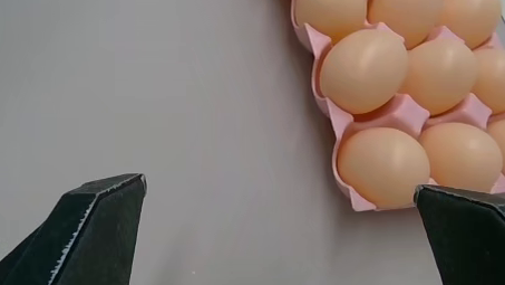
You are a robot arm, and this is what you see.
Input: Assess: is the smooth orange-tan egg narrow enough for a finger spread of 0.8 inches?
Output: no
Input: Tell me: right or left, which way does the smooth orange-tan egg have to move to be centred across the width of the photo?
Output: left
